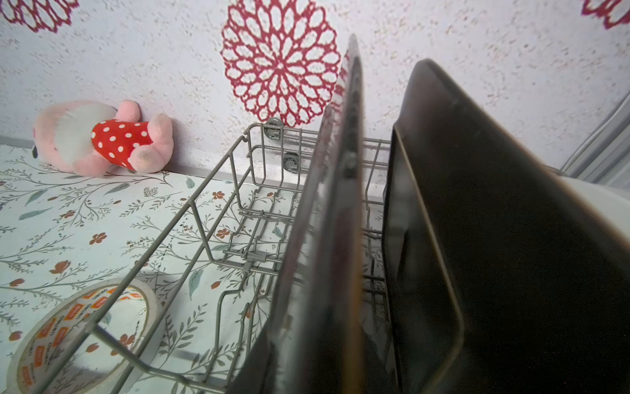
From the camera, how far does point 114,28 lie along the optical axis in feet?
1.024

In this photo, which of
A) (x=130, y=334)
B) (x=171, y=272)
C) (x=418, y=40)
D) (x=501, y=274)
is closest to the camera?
(x=501, y=274)

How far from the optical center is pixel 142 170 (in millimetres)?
343

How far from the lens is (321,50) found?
297 mm

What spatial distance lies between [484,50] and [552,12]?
64 mm

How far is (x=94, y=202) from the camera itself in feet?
1.035

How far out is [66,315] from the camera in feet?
0.629

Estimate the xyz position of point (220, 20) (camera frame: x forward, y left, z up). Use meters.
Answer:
(0.291, 0.122, 0.212)

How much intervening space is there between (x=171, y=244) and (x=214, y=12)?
28.4cm

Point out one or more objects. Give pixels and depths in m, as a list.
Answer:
- tape roll [55,332]: 0.187 m

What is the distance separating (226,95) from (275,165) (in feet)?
0.426

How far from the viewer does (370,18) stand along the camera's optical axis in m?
0.269

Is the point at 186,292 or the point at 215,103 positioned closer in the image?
the point at 186,292

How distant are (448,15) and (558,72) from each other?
0.521 feet

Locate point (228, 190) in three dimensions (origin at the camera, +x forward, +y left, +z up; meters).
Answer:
(0.356, 0.136, 0.002)

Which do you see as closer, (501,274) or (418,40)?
(501,274)

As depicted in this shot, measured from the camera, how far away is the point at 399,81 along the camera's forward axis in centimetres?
30.5

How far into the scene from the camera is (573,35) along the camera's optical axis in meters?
0.252
